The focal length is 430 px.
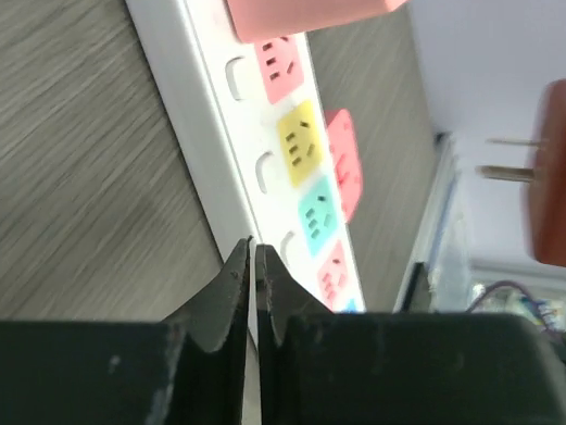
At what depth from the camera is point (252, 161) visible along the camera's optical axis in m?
0.176

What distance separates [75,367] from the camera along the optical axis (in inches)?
1.23

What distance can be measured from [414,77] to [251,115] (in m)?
0.337

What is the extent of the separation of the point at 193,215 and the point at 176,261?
0.86 inches

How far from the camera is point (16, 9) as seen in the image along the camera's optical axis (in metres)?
0.122

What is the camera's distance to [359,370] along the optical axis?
0.033 m

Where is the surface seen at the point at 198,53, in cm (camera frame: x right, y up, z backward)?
(-3.0, 5.6, -14.8)

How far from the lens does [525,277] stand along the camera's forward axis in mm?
724

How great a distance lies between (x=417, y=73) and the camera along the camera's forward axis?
18.21 inches

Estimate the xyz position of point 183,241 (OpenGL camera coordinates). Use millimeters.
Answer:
(-44, -13, -186)

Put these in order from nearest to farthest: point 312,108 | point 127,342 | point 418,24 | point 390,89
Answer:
point 127,342 → point 312,108 → point 390,89 → point 418,24

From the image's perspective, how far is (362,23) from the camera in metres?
0.334

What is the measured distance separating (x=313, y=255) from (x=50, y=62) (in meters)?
0.148

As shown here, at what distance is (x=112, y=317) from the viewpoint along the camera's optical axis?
0.158 metres

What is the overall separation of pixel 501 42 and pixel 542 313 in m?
0.450

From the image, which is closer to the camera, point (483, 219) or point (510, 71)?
point (510, 71)

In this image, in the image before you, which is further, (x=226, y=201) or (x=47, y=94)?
(x=226, y=201)

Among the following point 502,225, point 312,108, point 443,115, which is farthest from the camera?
point 502,225

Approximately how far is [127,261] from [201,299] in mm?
82

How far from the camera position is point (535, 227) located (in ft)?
0.528

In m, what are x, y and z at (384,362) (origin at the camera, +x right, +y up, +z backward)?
(0.008, -0.011, -0.033)

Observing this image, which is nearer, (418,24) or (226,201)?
(226,201)

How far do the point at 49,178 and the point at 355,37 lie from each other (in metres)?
0.264
